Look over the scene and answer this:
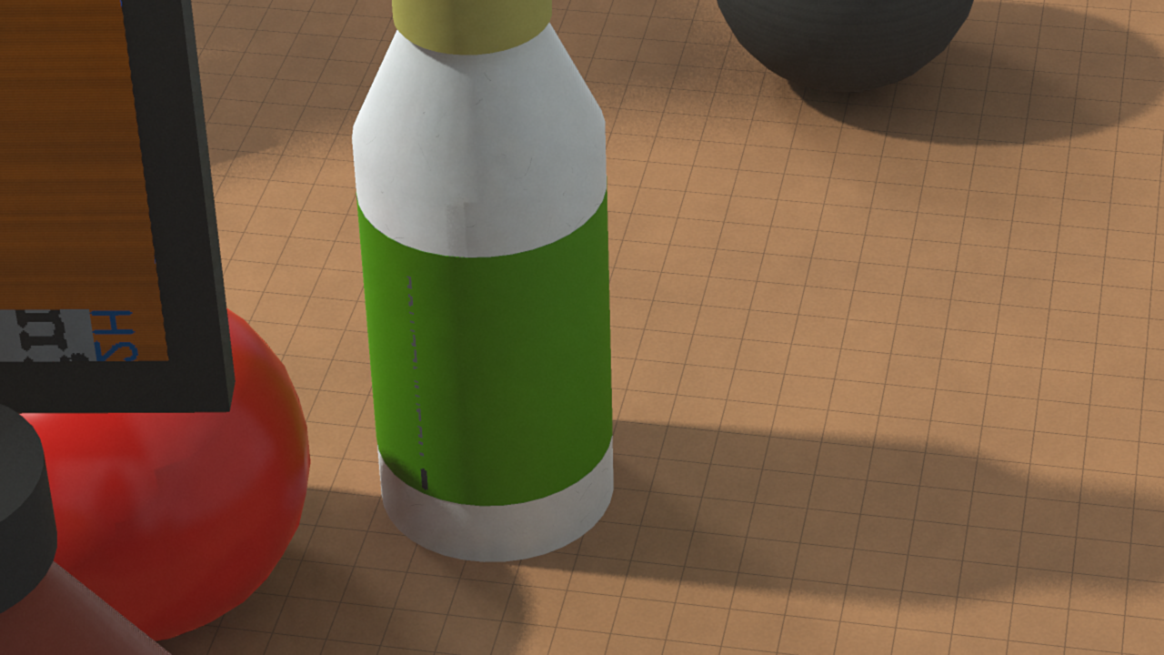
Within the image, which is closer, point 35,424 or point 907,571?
point 35,424

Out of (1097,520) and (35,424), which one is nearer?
(35,424)

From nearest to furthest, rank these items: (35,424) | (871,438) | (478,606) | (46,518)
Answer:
(46,518), (35,424), (478,606), (871,438)

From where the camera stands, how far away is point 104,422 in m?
0.569

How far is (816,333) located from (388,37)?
0.542 feet

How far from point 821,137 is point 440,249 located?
0.191 metres

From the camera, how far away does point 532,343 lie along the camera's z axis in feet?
1.957

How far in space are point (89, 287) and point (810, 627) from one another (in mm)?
185

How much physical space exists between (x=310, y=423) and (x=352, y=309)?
0.042 meters

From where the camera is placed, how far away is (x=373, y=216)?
1.935 feet

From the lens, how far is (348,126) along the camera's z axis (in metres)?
0.759

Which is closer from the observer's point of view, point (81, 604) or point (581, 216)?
point (81, 604)

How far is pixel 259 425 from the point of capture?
22.97 inches

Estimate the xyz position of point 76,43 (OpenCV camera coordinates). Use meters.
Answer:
(-0.076, -0.043, 0.462)

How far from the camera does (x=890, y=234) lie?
717 millimetres

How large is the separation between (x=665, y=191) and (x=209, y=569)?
0.194m

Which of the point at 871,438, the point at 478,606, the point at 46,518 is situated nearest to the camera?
the point at 46,518

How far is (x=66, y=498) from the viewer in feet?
1.864

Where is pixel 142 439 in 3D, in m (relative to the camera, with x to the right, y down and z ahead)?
(-0.081, 0.021, 0.569)

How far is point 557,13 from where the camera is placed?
80.0 cm

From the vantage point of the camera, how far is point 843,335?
27.02 inches

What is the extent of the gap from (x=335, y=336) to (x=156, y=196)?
21.3 centimetres

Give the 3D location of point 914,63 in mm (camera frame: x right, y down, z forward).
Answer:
(80, -64, 743)
